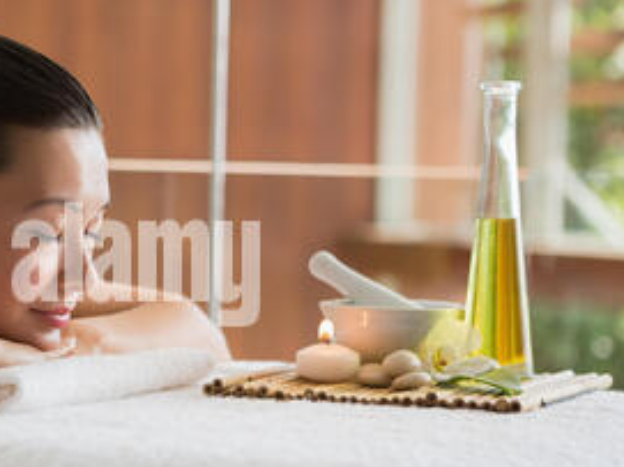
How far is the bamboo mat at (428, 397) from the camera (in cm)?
114.8
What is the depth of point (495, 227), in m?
1.233
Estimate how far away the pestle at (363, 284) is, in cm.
131.2
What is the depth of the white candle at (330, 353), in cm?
122.2
